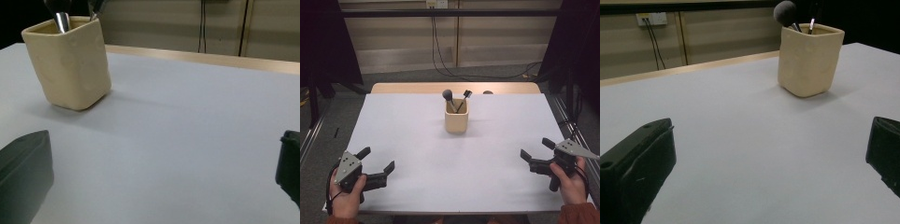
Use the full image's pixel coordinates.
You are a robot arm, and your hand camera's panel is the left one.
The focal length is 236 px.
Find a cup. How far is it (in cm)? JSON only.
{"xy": [69, 61], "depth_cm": 28.3}
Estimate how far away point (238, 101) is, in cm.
31.5
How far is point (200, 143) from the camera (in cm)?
25.7
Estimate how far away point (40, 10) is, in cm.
114.9
